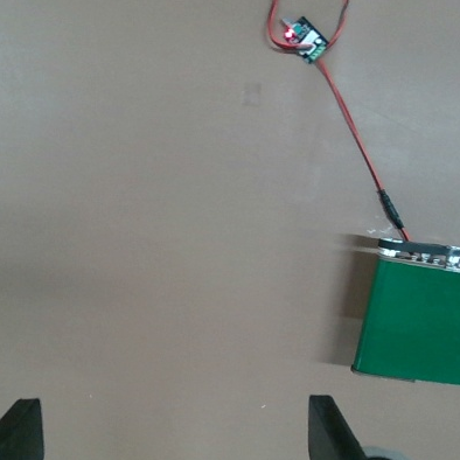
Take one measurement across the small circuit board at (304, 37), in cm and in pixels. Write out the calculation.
True size ≈ 5.7 cm
Opposite edges: (290, 21), (320, 55)
Apparent size = sqrt((320 - 290)^2 + (55 - 21)^2) = 45 px
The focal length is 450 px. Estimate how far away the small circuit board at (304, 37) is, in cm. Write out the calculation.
Distance = focal length * true size / apparent size = 450 * 5.7 / 45 = 57.0 cm
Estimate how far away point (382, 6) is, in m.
0.570
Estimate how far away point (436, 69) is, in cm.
58.5
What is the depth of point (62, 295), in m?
0.623
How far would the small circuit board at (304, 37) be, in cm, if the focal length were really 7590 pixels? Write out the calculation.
Distance = focal length * true size / apparent size = 7590 * 5.7 / 45 = 961.4 cm
